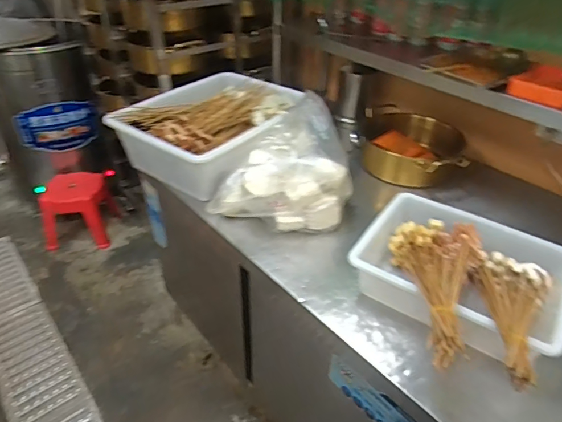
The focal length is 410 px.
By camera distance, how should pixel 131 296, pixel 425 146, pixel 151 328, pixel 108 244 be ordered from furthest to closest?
pixel 108 244 → pixel 131 296 → pixel 151 328 → pixel 425 146

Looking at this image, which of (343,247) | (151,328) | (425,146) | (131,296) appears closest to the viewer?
(343,247)

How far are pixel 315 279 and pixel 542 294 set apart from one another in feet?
1.419

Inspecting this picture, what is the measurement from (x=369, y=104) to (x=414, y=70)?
356mm

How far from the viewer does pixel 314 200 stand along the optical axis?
3.060 feet

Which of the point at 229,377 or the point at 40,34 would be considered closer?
the point at 229,377

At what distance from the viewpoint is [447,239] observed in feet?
2.737

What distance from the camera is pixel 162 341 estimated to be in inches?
64.61

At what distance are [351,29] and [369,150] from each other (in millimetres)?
631

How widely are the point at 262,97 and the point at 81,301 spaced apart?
1248 millimetres

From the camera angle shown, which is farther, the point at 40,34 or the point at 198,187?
the point at 40,34

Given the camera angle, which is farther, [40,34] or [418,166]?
[40,34]

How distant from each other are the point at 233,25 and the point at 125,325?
1263mm

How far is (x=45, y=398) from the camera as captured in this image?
1.454 m

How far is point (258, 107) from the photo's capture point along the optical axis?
4.169 feet

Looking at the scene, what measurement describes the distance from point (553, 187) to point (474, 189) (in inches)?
8.86

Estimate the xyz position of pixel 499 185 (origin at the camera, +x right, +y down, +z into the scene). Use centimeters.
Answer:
(68.7, -8.2, 129.4)

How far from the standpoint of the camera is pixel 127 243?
2.199 metres

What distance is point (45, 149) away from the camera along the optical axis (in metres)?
2.187

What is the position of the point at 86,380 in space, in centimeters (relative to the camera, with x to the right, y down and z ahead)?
(-71.5, 62.2, 150.7)

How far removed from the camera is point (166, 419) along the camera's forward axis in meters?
1.402

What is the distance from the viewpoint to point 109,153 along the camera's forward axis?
224.6 centimetres

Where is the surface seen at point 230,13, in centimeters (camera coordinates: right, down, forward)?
(-18.4, -72.6, 151.2)
